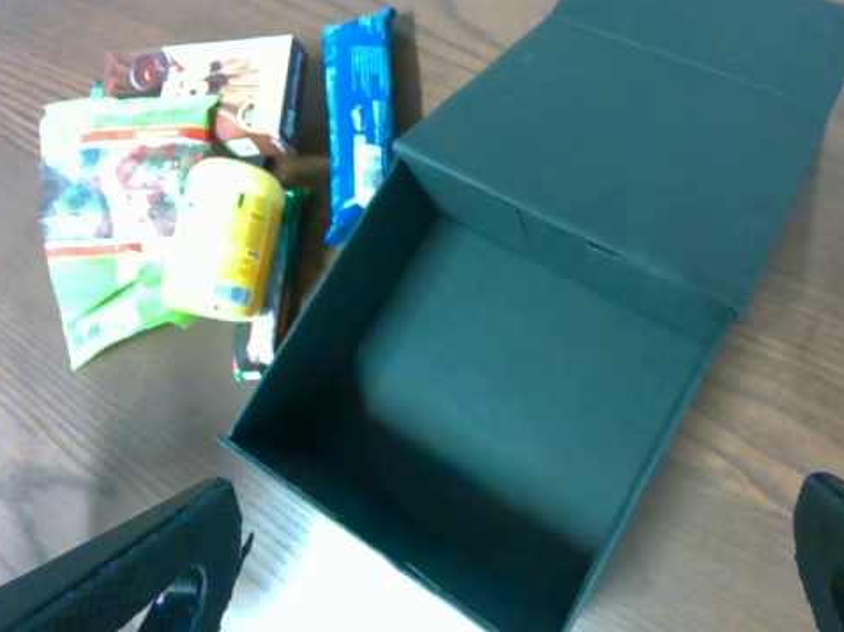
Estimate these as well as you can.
Query: Along whichever side is longest, how long is the yellow can at <228, 219>? Report lengths in cm.
Result: 9.5 centimetres.
Query: Before the grasp: does the yellow can at <228, 219> fit within a 2 centimetres grip aperture?
Result: Nope.
